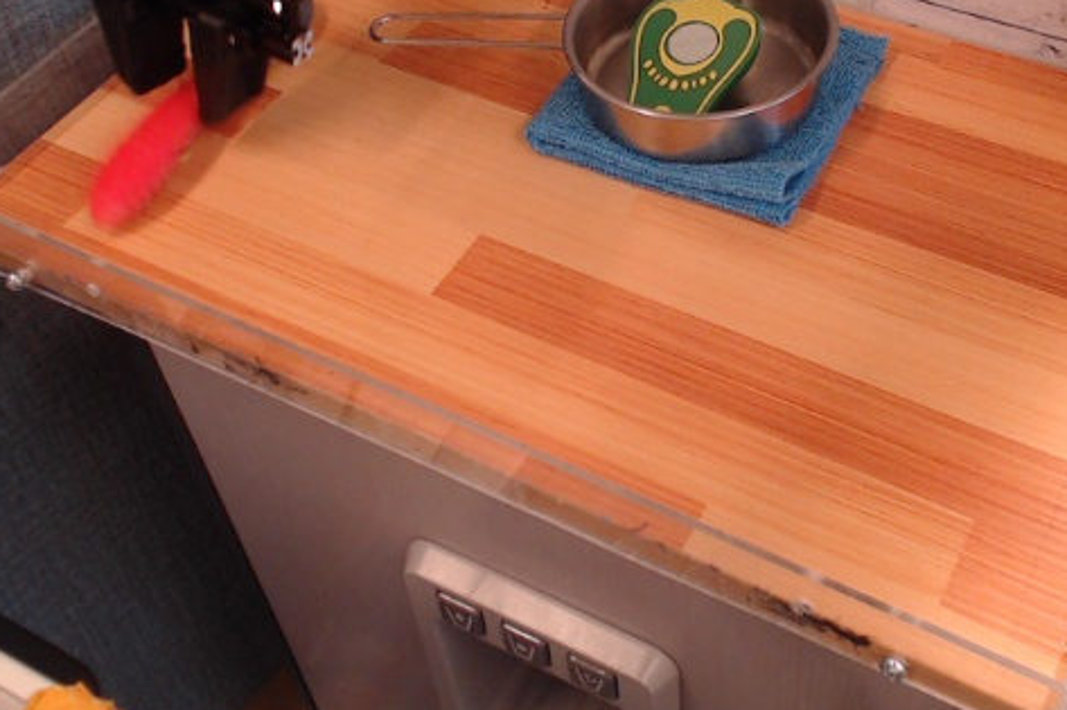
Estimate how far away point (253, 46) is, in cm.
47.0
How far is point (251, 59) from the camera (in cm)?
49.5
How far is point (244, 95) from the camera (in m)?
0.50
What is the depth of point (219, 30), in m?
0.46
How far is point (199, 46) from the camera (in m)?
0.47
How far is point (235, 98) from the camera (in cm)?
49.6
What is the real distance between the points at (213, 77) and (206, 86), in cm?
0.7
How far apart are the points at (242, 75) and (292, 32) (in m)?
0.04
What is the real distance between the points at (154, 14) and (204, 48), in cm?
4.3
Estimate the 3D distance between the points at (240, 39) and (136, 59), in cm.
5.4
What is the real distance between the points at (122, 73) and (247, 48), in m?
0.06
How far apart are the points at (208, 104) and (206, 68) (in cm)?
1.7
